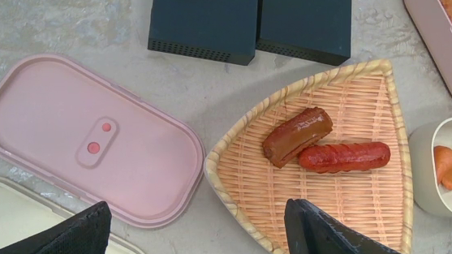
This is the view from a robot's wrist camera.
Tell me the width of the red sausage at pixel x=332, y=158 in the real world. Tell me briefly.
The width of the red sausage at pixel x=332, y=158 is 2.5 cm.
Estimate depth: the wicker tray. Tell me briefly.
The camera is separated from the wicker tray by 35.3 cm.
